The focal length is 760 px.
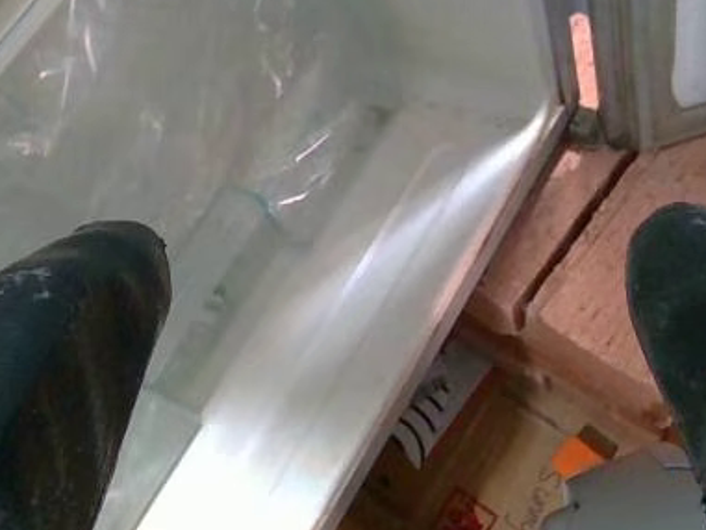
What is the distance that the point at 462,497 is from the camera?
21.37 inches

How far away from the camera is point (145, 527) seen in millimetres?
362

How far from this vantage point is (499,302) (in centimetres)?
42.7

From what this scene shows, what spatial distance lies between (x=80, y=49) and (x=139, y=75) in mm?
31

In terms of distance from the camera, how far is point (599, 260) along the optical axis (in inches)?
15.94

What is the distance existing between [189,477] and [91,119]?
0.595 feet

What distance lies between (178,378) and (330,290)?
3.48 inches

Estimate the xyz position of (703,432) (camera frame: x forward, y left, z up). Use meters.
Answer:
(0.087, -0.039, -0.019)

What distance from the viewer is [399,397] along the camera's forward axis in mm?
363

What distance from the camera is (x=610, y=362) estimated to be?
39.1 cm

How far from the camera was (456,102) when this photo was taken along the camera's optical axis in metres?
0.41

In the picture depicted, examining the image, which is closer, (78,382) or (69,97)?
(78,382)

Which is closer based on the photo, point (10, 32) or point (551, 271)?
point (10, 32)

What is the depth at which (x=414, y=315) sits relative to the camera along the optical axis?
1.216 feet

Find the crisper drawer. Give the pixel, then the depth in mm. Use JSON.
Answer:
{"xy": [199, 141], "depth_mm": 326}

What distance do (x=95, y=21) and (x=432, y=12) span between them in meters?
0.18

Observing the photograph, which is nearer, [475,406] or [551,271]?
[551,271]

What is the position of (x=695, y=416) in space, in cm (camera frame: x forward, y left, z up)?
(8.8, -3.9, -1.7)
